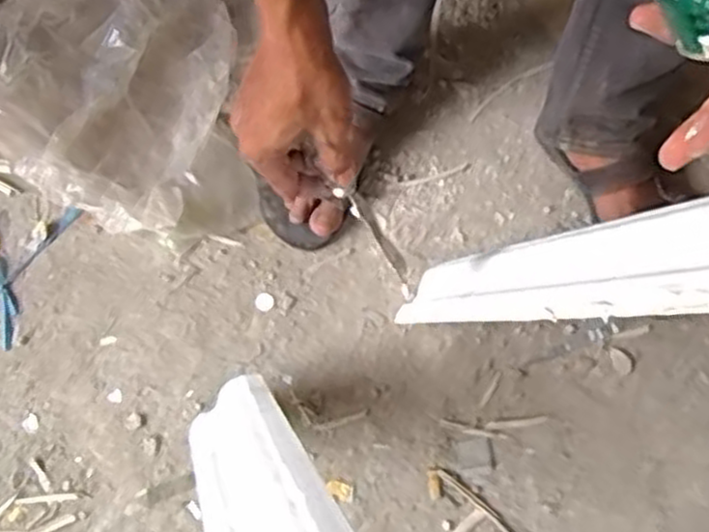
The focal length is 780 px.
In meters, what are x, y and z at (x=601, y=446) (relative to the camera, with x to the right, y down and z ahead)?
(0.256, 0.188, 0.815)

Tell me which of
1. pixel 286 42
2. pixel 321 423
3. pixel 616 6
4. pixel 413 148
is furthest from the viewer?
pixel 413 148

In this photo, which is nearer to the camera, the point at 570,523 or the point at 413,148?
the point at 570,523

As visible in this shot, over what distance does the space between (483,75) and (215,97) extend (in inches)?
13.03

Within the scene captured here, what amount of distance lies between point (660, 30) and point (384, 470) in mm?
544

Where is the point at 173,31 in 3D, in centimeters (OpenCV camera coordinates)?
(-21.7, -28.0, 91.9)

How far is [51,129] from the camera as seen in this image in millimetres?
838

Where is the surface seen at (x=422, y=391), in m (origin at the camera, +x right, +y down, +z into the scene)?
(0.072, 0.134, 0.834)

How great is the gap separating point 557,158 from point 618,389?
27.3 centimetres

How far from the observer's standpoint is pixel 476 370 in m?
0.832

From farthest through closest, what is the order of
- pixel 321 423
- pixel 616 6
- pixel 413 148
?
pixel 413 148 → pixel 321 423 → pixel 616 6

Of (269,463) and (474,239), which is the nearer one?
(269,463)

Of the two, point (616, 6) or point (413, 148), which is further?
point (413, 148)

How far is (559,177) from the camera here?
0.919 m

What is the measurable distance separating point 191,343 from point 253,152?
1.207 ft

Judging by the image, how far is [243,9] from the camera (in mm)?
930

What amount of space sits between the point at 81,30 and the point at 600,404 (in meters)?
0.700

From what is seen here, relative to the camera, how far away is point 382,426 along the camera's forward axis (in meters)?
0.825

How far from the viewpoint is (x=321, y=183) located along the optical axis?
1.924ft

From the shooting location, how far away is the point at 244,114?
525mm

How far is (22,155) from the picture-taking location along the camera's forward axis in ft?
2.756

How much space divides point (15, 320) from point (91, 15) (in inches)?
13.79

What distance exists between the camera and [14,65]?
813 millimetres
